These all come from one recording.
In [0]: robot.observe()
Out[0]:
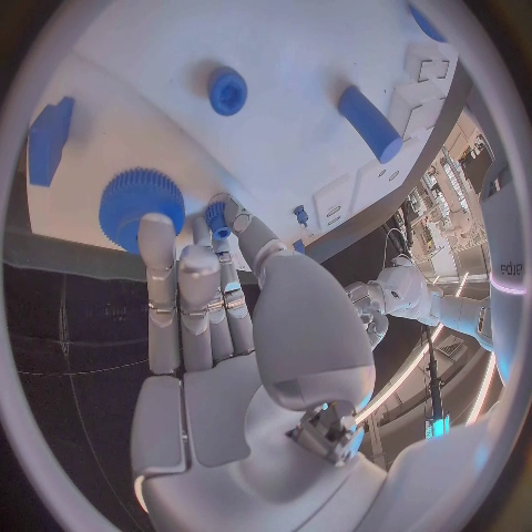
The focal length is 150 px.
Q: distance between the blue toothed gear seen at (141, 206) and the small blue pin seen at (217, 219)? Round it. Roughly 6 cm in a straight line.
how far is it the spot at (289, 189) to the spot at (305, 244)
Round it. Roughly 19 cm in a straight line.
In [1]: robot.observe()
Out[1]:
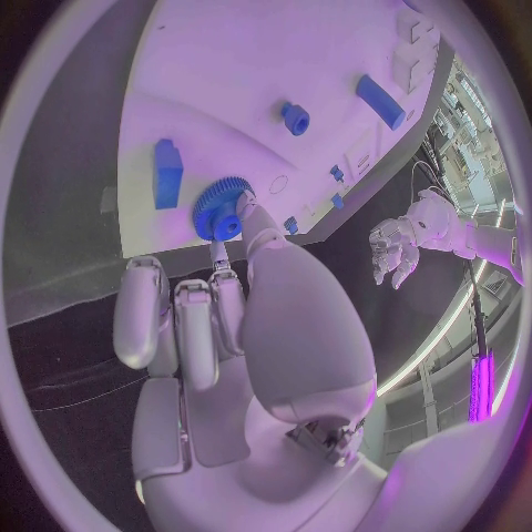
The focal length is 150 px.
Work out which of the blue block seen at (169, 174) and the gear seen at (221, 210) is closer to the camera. That would be the blue block.
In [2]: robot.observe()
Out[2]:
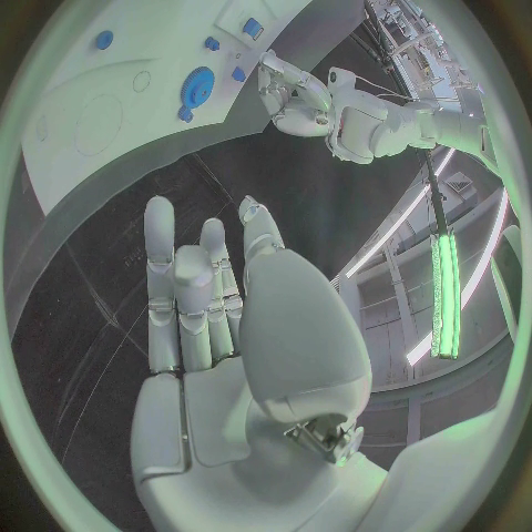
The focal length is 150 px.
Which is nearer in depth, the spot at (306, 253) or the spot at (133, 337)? The spot at (133, 337) sits closer.
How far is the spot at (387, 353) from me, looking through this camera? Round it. Approximately 187 cm.
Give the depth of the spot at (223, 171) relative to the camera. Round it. 85 cm or so.
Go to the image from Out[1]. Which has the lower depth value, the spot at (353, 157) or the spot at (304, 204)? The spot at (353, 157) is closer.
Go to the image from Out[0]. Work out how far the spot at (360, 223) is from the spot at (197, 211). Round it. Close to 42 cm.
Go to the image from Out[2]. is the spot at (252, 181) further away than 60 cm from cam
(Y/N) Y
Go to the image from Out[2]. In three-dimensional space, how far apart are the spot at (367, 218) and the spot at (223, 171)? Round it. About 113 cm, straight-line.
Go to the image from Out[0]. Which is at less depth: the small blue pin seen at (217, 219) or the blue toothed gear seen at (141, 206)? The blue toothed gear, it seems.
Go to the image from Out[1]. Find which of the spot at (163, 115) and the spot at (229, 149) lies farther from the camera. The spot at (229, 149), by depth.
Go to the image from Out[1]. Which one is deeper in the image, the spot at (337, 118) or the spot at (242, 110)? I'd go with the spot at (337, 118).
